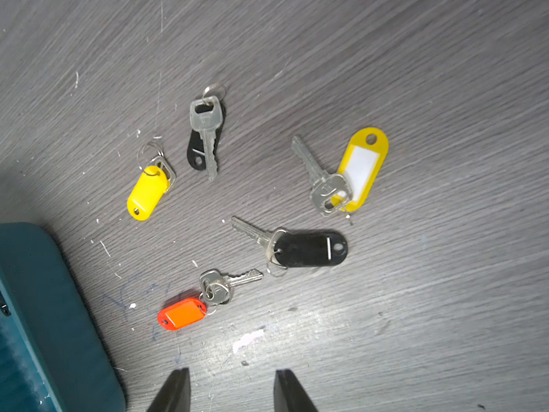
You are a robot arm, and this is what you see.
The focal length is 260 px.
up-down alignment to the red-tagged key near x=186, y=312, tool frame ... 7.2 centimeters down
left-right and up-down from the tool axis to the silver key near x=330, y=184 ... 5.7 centimeters right, 3.6 centimeters up
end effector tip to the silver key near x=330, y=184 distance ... 12.4 centimeters
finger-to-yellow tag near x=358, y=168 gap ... 13.3 centimeters
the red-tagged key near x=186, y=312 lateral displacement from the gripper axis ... 4.8 centimeters left
